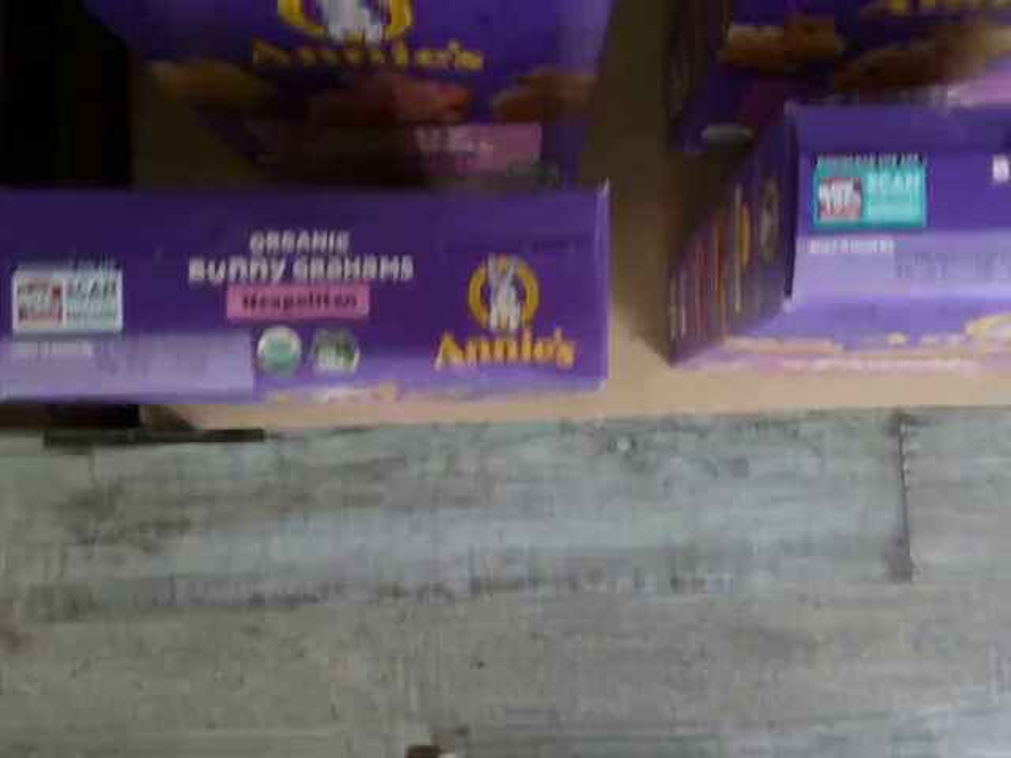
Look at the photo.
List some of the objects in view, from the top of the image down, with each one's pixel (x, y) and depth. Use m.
- purple snack box: [735, 67]; 0.319 m
- purple snack box: [308, 90]; 0.300 m
- purple snack box: [852, 237]; 0.211 m
- purple snack box: [119, 296]; 0.212 m

